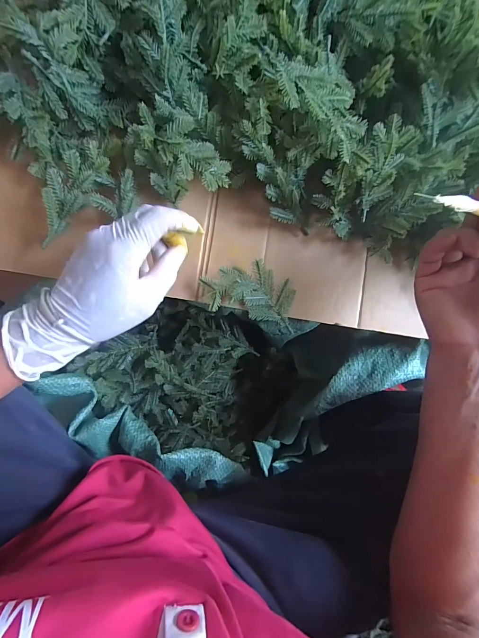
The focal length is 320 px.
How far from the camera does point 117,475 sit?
0.34m

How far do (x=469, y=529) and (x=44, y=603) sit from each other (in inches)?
11.33

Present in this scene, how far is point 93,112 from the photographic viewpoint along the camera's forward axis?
300 millimetres

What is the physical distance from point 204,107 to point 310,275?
0.20m

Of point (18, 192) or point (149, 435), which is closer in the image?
point (18, 192)

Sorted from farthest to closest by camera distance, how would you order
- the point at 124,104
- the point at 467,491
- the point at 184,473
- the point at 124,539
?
the point at 184,473 > the point at 124,104 > the point at 124,539 > the point at 467,491

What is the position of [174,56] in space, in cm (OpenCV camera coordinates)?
(-5.6, -22.9, 27.6)

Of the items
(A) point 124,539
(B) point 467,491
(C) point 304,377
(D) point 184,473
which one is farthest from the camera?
(C) point 304,377

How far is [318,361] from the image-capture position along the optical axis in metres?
0.52

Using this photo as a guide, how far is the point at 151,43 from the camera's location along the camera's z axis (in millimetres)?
270

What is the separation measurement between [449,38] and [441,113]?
6.3cm

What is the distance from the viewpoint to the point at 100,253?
0.754ft

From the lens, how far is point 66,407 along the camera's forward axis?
49.6 centimetres

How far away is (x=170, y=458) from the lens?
38.3 cm

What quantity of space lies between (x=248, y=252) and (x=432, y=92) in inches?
8.68

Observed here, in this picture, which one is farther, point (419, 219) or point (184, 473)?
point (184, 473)

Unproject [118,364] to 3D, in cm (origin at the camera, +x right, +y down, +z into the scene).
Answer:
(-17.6, 6.6, 46.0)

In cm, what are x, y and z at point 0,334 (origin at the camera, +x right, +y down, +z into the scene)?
(-17.2, 1.1, 22.8)

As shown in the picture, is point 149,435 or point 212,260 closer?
point 212,260

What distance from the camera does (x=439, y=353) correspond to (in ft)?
0.84

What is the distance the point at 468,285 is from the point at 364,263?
0.12 metres

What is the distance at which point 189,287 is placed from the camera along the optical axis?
0.34 metres

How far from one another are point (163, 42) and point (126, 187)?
4.78 inches
